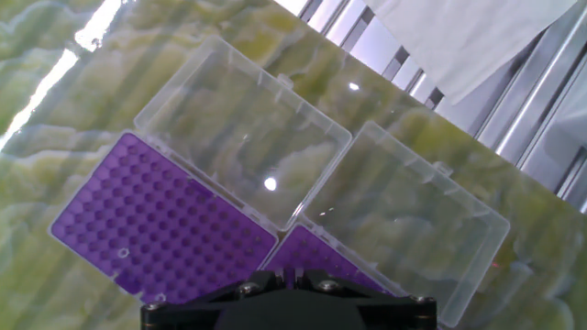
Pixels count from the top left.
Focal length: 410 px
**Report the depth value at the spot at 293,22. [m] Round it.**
0.31

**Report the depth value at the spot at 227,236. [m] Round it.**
0.26

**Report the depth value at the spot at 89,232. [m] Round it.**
0.26

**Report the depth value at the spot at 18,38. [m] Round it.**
0.31

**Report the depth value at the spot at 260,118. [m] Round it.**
0.31

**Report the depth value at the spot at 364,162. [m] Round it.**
0.31

